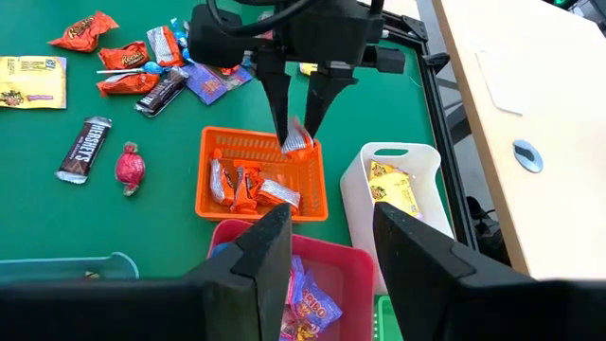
| the white bin at (x=418, y=162) left/right from fingers | Right: 16.2 centimeters |
| the orange bin at (x=244, y=145) left/right from fingers | Left: 8.5 centimeters |
| forward TCP travel left to the white bin at (x=418, y=162) | 33.8 centimeters |
| the orange bin at (x=244, y=145) approach-axis distance ahead of gripper | 28.9 centimeters |
